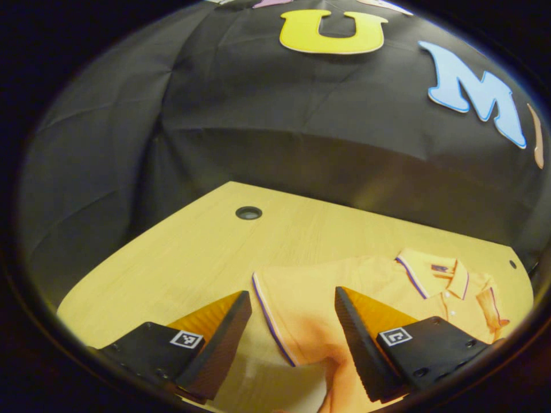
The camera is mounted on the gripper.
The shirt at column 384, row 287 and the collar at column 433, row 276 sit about 10.8 cm from each other.
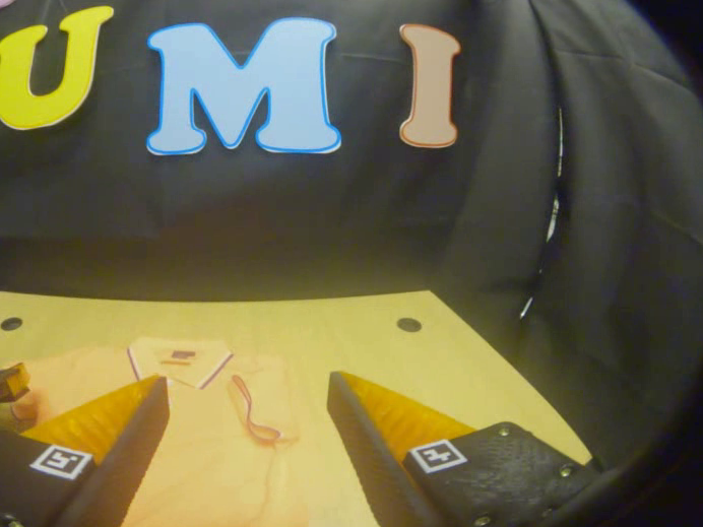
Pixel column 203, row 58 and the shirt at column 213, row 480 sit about 71.5 cm from each other.
